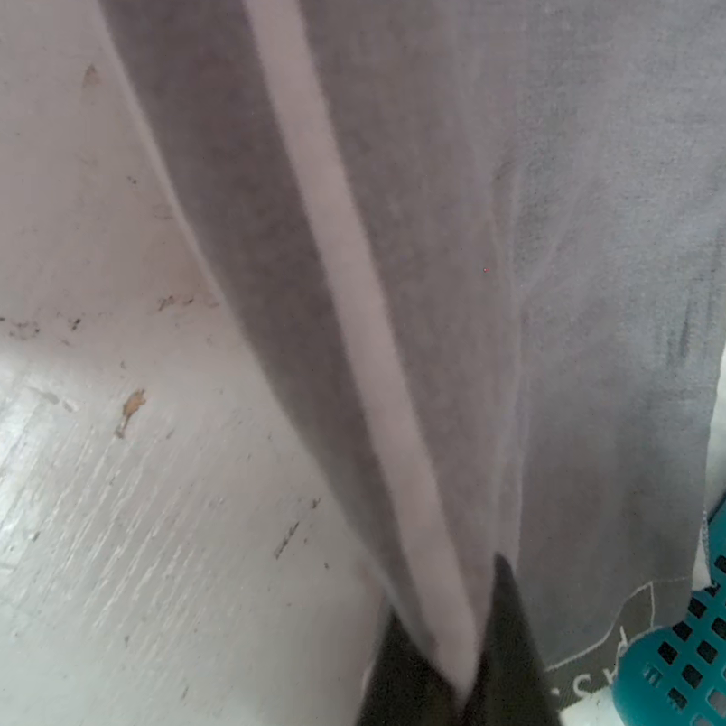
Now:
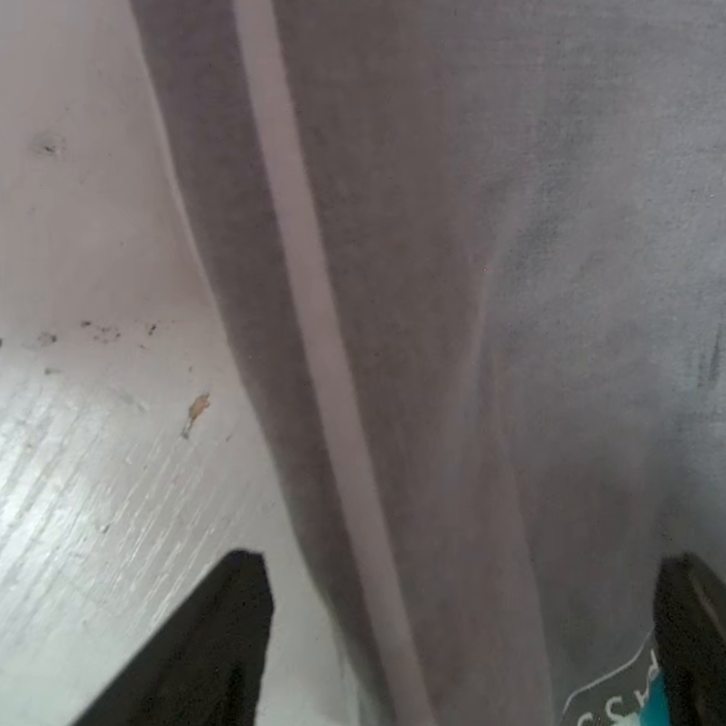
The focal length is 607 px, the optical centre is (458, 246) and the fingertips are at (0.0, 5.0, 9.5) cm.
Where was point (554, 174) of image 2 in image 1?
[541, 153]
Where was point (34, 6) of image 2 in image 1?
out of view
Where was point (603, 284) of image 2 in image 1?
[575, 264]
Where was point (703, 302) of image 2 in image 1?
[672, 277]
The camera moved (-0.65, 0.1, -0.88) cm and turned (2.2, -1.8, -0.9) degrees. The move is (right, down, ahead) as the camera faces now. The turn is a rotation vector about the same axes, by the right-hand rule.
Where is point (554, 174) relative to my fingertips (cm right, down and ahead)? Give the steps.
Same point in image 1: (541, 153)
Lens distortion: small
Without the rotation = (541, 153) rotated by (-2.2, 1.8, 0.9) degrees = (561, 178)
Shift in x = 561 - 554 = 7 px, too small to triangulate
Depth by eye: about 15.1 cm
Right of the camera = (x - centre x) * depth / focal length = (554 - 458) * 15.1 / 607 = 2.4 cm
Down from the camera = (y - centre y) * depth / focal length = (174 - 246) * 15.1 / 607 = -1.8 cm
From the fingertips = (right, down, depth) - fingertips = (2.4, -1.8, 15.1) - (0.0, 5.0, 9.5) = (2.4, -6.8, 5.6) cm
Is that point where the fingertips would close? no
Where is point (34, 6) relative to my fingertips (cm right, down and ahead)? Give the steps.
Same point in image 1: out of view, so can't triangulate
Depth by eye: about 11.3 cm
Right of the camera: about -7.9 cm
Down from the camera: about -4.2 cm
From the fingertips = (right, down, depth) - fingertips = (-7.9, -4.2, 11.3) - (0.0, 5.0, 9.5) = (-7.9, -9.2, 1.8) cm
Is that point where the fingertips would close? no
